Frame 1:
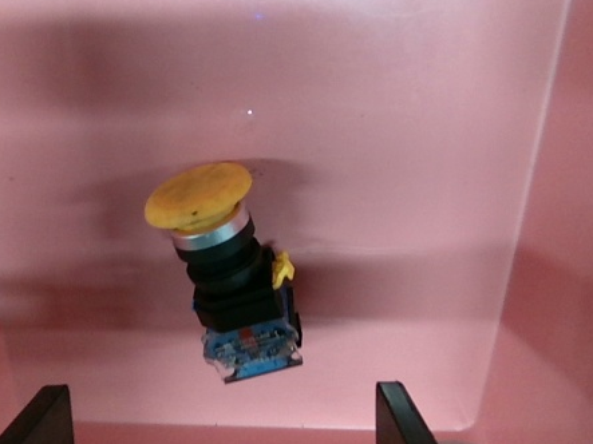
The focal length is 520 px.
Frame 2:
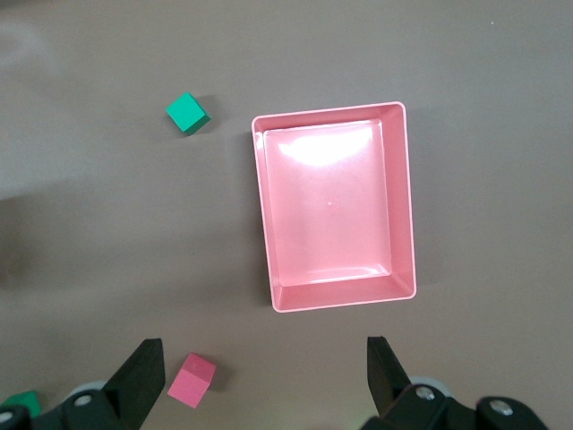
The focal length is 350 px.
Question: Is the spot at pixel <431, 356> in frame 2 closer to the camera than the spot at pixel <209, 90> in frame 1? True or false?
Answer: False

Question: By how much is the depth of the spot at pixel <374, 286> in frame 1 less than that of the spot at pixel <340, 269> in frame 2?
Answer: 0.452m

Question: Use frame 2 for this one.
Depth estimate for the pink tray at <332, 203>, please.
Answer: Around 0.649m

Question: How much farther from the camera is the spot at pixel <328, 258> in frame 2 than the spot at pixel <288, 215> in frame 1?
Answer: 0.463m

